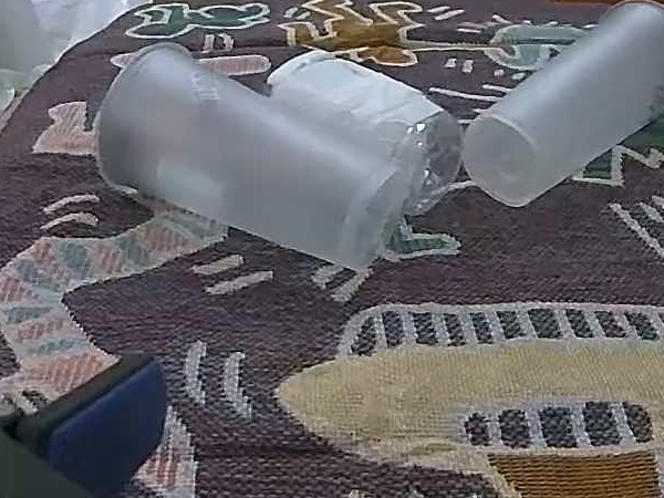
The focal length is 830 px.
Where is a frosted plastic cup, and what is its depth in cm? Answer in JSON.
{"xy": [623, 73], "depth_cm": 49.9}
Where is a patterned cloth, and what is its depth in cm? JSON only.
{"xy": [488, 407], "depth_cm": 31.7}
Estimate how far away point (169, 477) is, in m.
0.27
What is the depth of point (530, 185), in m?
0.45
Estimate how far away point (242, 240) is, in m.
0.41
